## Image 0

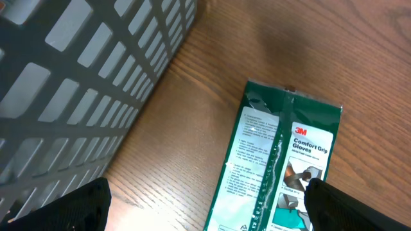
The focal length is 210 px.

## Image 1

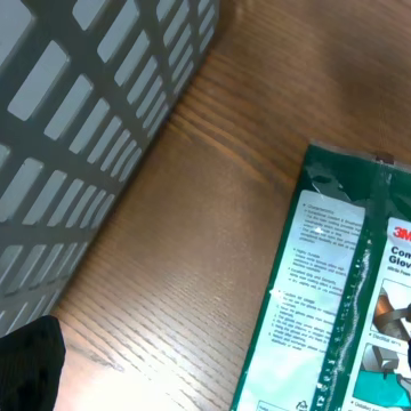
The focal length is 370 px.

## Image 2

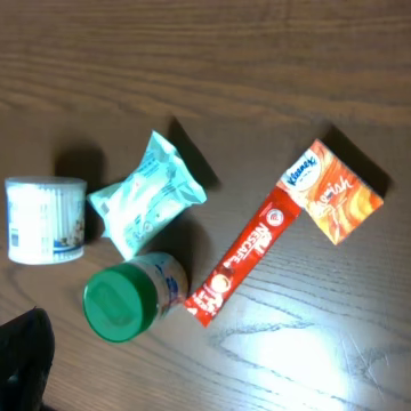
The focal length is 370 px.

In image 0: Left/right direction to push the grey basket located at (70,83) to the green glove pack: right.
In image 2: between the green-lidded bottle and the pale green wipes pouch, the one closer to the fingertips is the green-lidded bottle.
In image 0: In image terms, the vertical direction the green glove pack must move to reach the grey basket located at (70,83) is up.
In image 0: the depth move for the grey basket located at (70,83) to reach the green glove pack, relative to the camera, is farther
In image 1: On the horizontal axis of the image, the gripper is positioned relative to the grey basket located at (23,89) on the right.
